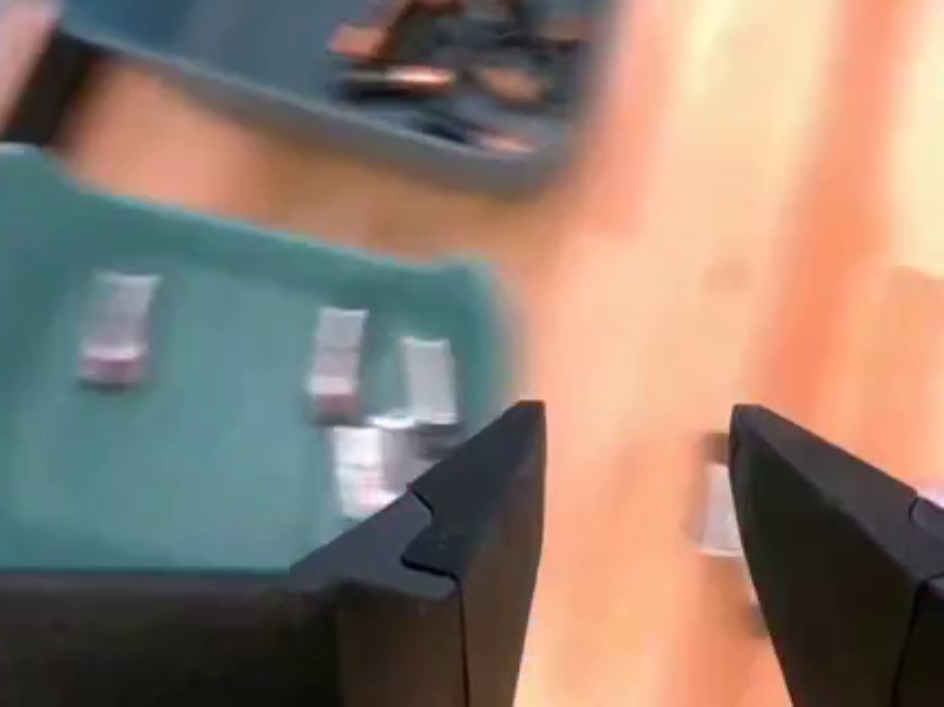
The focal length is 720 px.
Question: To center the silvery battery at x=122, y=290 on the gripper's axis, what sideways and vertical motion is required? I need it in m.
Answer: left: 0.202m, down: 0.036m

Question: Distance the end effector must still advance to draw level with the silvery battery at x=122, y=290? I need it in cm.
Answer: approximately 18.6cm

